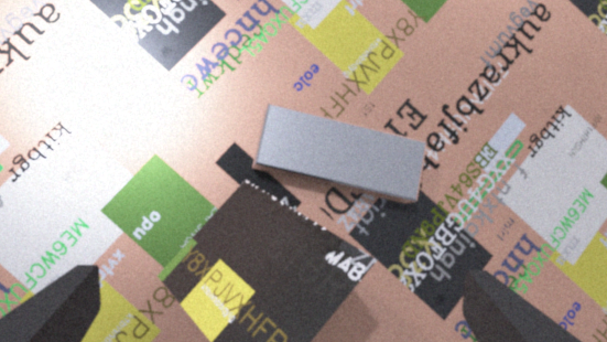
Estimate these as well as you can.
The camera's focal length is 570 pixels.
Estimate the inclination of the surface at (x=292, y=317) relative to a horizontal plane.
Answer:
57 degrees
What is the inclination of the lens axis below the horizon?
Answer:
78 degrees
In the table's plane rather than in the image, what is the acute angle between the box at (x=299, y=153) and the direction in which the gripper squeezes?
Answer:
11 degrees
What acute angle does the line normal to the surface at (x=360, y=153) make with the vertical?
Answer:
0 degrees
